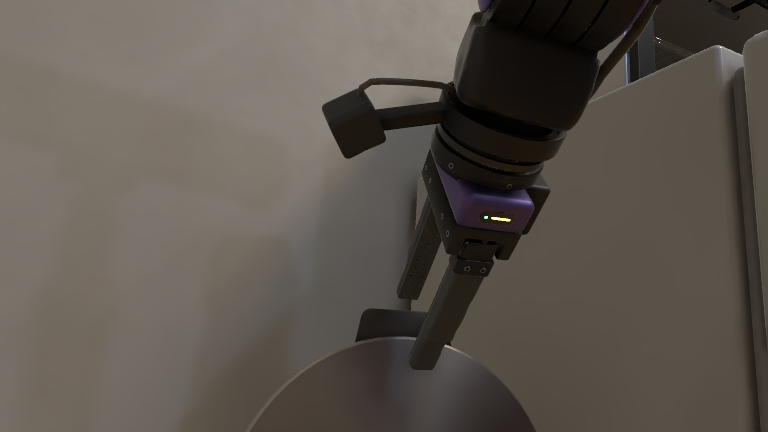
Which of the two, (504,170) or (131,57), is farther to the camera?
(131,57)

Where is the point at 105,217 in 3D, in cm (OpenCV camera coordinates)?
(-38.5, 0.2, 66.4)

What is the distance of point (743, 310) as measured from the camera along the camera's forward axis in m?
0.353

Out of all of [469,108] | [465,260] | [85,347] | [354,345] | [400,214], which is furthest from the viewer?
[400,214]

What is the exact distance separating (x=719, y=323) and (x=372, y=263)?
1.748 feet

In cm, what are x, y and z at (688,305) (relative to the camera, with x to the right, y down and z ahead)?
(24.3, 7.1, 38.4)

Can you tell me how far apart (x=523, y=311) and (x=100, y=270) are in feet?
1.823

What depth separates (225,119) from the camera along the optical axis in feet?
2.467

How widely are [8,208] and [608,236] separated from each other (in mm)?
718

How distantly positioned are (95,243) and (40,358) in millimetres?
156

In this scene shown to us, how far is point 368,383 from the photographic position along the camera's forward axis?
0.354m

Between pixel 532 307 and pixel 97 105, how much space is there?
64.4cm

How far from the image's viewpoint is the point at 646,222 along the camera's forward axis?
16.86 inches

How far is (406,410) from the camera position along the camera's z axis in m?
0.356

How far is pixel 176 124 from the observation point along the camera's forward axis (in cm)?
72.1

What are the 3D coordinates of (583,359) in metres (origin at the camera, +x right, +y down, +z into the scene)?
(0.195, 0.140, 0.470)

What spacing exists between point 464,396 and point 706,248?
222 millimetres

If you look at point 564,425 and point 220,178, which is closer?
point 564,425

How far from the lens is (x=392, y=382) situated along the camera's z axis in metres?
0.358

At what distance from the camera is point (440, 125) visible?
0.261 m

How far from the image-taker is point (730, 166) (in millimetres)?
374

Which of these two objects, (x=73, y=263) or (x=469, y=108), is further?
(x=73, y=263)

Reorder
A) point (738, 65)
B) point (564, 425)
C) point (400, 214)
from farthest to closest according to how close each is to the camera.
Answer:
point (400, 214) > point (564, 425) > point (738, 65)
